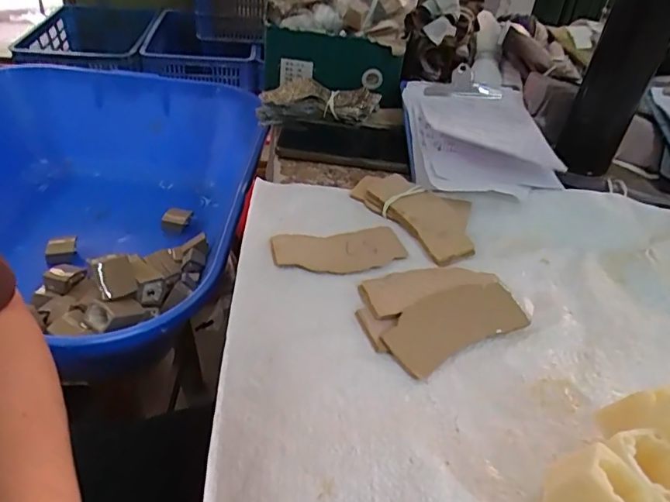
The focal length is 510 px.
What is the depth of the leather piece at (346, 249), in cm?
42.3
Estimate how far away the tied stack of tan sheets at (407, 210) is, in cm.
48.0
